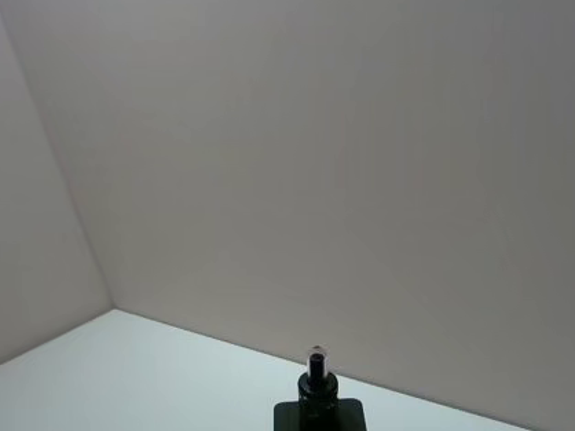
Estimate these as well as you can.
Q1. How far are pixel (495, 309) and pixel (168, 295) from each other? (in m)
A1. It's about 0.520m.

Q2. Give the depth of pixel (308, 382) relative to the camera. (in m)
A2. 0.159m.

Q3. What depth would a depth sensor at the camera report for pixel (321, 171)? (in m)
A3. Pixel (321, 171) sits about 0.492m away.

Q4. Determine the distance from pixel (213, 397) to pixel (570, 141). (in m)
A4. roughly 0.444m

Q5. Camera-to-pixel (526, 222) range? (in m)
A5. 0.372m from the camera.

